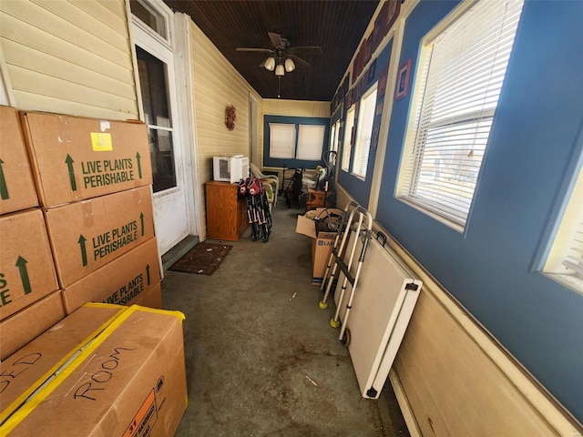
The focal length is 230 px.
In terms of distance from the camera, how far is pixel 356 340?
63.7 inches

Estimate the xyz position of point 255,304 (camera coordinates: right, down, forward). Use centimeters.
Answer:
(-35, 84, 221)

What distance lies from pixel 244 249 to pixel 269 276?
836mm

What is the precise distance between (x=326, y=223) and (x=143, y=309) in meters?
1.88

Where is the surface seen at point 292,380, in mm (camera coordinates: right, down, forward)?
(9, 1062, 1497)

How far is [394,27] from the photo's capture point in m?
1.96

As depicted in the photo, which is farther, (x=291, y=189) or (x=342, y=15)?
(x=291, y=189)

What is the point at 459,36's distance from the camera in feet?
4.12

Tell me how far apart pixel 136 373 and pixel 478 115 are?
180cm

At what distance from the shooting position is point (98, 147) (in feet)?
4.27

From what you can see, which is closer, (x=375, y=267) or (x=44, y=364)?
(x=44, y=364)

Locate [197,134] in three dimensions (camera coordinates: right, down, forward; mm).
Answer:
(-1344, -1201, 3250)

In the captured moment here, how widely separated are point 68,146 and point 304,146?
7.08 m

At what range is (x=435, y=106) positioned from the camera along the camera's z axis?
1.46 metres

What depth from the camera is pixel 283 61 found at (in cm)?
365

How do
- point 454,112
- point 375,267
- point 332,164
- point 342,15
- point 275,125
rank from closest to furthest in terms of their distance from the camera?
1. point 454,112
2. point 375,267
3. point 342,15
4. point 332,164
5. point 275,125

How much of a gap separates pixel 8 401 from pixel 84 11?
7.33ft

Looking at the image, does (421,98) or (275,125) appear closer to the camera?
(421,98)

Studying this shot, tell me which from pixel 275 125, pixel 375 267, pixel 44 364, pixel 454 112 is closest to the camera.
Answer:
pixel 44 364

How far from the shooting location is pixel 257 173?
5.81 m

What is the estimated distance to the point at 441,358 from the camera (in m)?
1.07

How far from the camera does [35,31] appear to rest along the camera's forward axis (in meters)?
1.32

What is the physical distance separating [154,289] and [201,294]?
0.56 m
